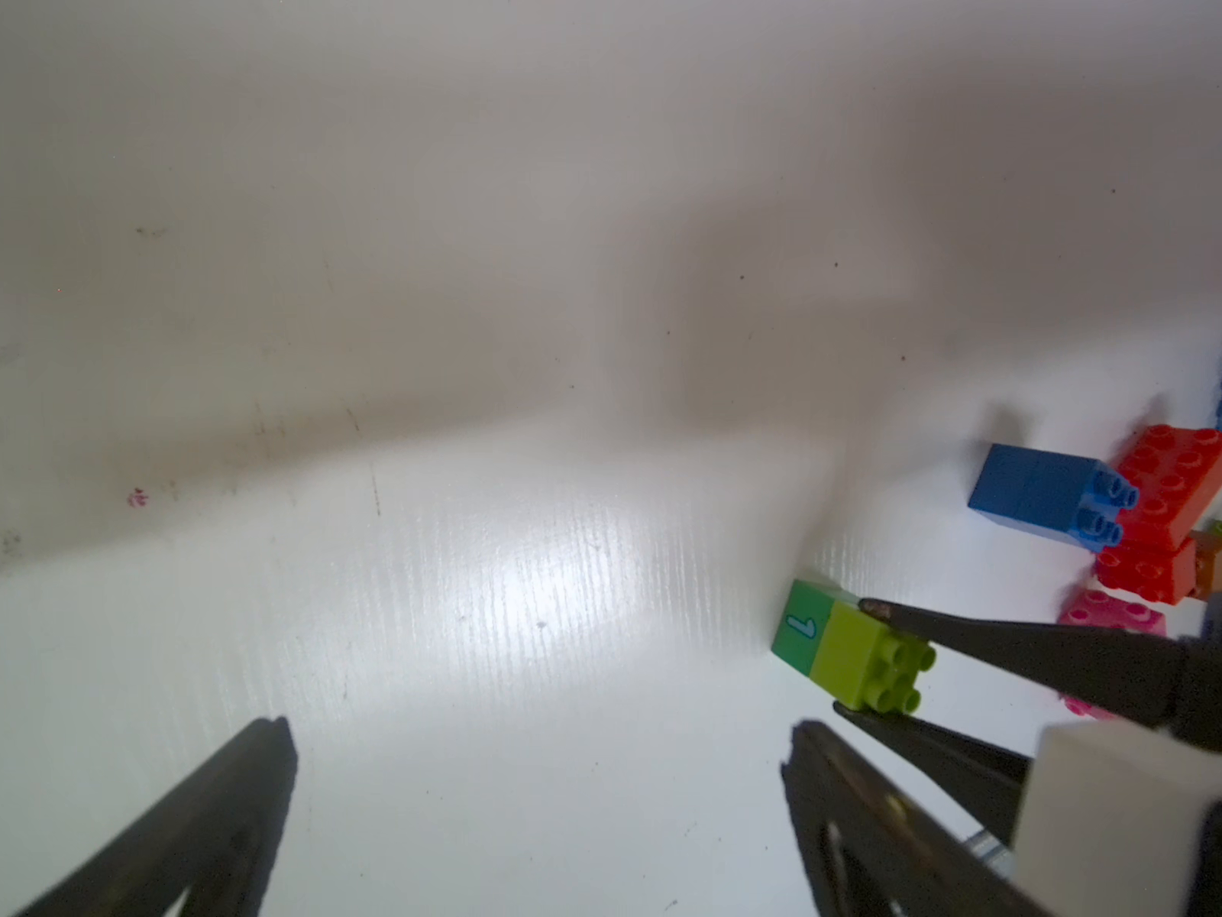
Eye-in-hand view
How far should the jaws open to grab the blue brick at (1053, 494)?
[1] 23 mm [2] 34 mm [3] 51 mm
Answer:
[2] 34 mm
Who's farther from the camera here, the lime-on-green brick at (870, 663) or the blue brick at (1053, 494)?
[1] the lime-on-green brick [2] the blue brick
Answer:
[2] the blue brick
